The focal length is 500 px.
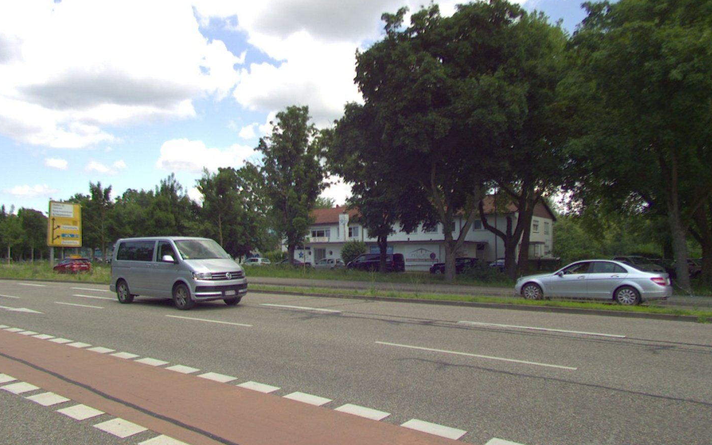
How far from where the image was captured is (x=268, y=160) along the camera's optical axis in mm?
44989

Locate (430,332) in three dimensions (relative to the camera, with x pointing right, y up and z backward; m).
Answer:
(1.35, -1.96, -9.28)

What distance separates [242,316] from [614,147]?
15549mm

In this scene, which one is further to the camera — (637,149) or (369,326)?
(637,149)

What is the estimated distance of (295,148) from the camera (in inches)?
1805

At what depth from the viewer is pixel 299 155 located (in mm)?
47380

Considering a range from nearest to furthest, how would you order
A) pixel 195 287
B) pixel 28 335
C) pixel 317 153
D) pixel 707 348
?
pixel 707 348, pixel 28 335, pixel 195 287, pixel 317 153

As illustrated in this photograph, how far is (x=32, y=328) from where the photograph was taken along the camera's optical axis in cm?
977

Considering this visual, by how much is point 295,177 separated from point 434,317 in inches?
1229

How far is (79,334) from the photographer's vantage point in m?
8.99

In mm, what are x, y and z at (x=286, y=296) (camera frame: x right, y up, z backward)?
(-2436, -2502, -17229)

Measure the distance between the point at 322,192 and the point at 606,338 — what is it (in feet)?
120

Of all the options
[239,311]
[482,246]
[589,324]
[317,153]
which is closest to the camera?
[589,324]

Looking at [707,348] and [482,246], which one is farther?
[482,246]

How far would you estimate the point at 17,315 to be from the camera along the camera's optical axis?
11.8 metres

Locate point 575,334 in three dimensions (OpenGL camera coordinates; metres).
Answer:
(3.83, -1.92, -9.12)

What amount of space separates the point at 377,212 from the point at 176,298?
56.9ft

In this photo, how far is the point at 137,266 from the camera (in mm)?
13983

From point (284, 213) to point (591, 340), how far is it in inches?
1499

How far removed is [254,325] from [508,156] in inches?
723

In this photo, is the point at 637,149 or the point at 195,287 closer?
the point at 195,287

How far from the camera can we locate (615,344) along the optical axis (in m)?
8.30

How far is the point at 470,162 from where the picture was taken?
24.8 meters
